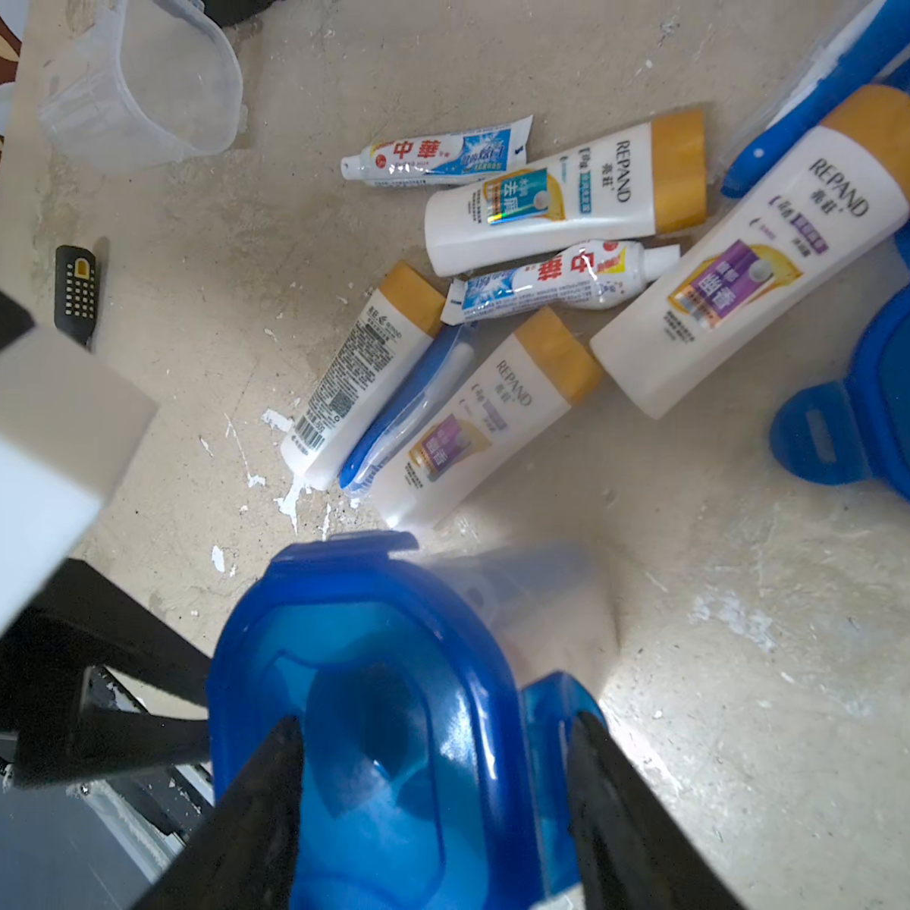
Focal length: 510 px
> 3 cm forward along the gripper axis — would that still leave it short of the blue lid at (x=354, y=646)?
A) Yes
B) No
B)
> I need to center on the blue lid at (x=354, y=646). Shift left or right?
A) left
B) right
A)
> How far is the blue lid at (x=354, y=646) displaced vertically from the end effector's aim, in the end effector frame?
up: 0.8 cm
